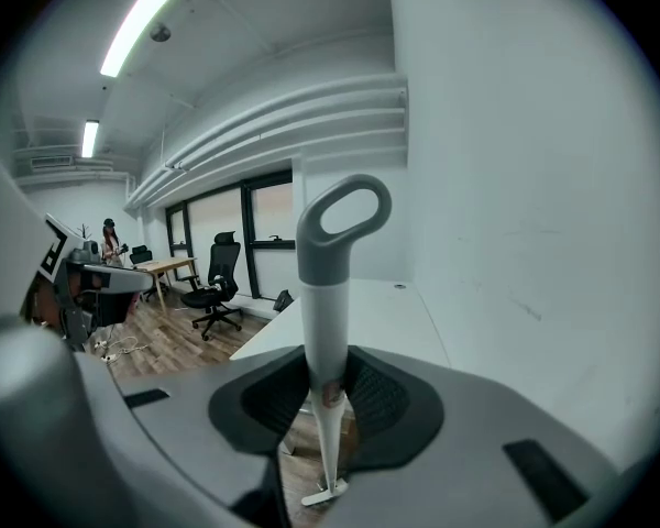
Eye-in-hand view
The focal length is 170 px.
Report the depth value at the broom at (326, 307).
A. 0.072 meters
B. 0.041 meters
A
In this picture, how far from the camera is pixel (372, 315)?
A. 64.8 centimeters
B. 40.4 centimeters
A
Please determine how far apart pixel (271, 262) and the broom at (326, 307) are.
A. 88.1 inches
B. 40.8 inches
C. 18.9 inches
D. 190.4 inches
A
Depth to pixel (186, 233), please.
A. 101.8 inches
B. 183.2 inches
A
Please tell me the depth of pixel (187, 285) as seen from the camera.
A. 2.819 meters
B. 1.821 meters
A
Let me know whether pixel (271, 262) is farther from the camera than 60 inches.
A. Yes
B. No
A
